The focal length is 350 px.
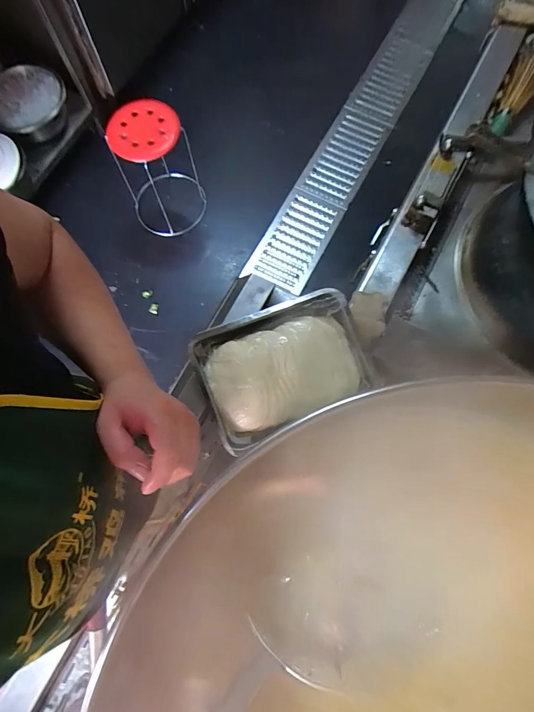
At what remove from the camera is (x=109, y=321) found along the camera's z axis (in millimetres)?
421

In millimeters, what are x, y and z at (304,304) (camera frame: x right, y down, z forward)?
(78, -108, 761)

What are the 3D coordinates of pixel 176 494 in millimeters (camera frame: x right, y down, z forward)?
(-192, 289, 708)

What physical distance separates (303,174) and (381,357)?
150.2cm

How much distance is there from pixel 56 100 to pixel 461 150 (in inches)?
69.21

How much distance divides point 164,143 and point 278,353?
3.654 ft

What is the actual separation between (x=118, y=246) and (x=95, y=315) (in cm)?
146.9

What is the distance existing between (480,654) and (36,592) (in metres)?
0.575

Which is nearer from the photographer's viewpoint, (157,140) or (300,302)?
(300,302)

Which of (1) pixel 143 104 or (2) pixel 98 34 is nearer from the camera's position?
(1) pixel 143 104

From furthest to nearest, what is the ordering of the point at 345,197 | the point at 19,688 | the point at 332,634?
the point at 345,197 > the point at 19,688 > the point at 332,634

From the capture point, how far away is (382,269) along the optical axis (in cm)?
83.5

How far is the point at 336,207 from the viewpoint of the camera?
1.832 meters

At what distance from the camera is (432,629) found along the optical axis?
19.18 inches

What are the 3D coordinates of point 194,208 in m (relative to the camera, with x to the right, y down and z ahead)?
(-0.379, -0.752, 1.814)

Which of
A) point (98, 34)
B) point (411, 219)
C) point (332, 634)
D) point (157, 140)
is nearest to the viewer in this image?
point (332, 634)

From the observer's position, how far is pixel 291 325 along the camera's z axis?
0.756 metres

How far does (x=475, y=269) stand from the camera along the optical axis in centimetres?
86.5

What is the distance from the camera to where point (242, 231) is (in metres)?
1.876

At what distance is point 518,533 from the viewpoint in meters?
0.518

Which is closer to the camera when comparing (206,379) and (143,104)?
(206,379)

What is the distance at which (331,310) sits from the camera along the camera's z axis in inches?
30.19

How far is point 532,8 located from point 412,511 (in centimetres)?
137.1
